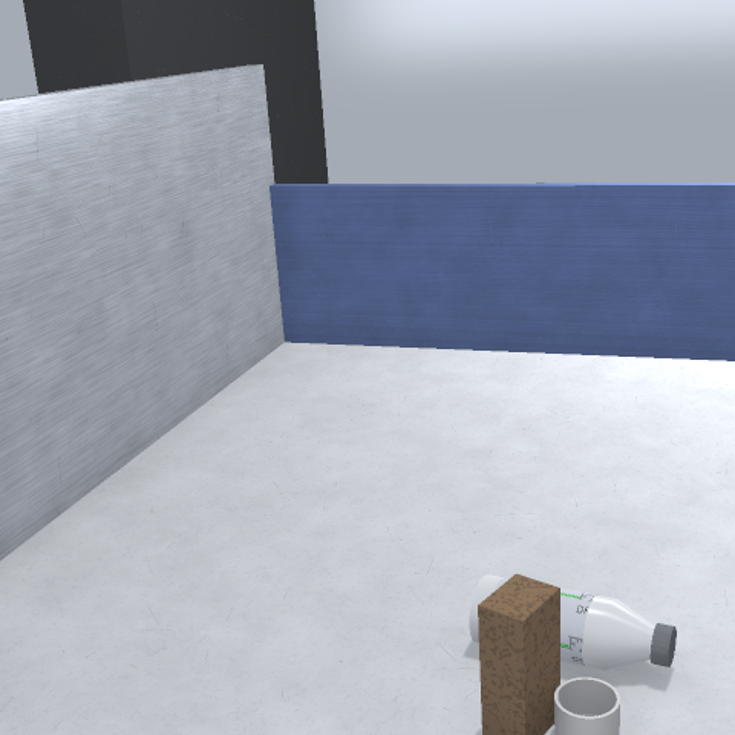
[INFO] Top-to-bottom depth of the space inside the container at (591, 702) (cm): 2.9
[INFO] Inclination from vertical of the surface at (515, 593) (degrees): 90
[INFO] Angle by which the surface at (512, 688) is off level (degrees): 90
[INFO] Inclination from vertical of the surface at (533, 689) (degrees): 0
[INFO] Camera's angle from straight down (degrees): 71
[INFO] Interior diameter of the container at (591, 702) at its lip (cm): 4.0
